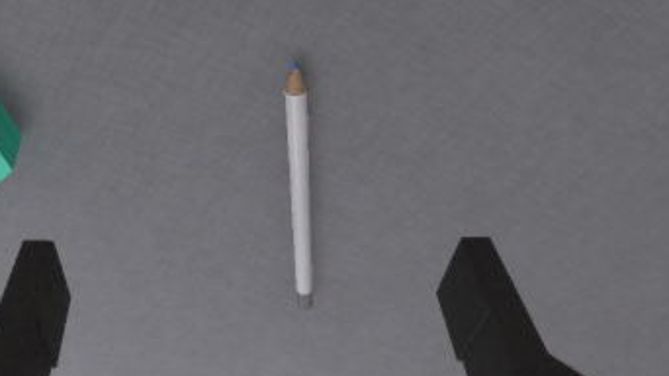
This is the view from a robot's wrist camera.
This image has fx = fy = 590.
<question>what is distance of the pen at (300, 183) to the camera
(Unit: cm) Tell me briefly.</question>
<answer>The estimated depth of the pen at (300, 183) from the camera is 22.4 cm.</answer>
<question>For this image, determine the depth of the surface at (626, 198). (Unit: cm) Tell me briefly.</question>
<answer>The estimated depth of the surface at (626, 198) from the camera is 27.8 cm.</answer>
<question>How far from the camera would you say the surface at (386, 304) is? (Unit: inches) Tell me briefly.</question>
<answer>Relative to the camera, the surface at (386, 304) sits at a depth of 12.3 in.</answer>
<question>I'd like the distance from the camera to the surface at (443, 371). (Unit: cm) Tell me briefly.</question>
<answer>The z-distance from the camera to the surface at (443, 371) is 38.0 cm.</answer>
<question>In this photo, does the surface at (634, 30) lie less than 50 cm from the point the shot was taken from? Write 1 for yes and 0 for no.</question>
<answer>1</answer>
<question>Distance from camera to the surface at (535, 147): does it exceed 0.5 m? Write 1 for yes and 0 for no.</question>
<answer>0</answer>
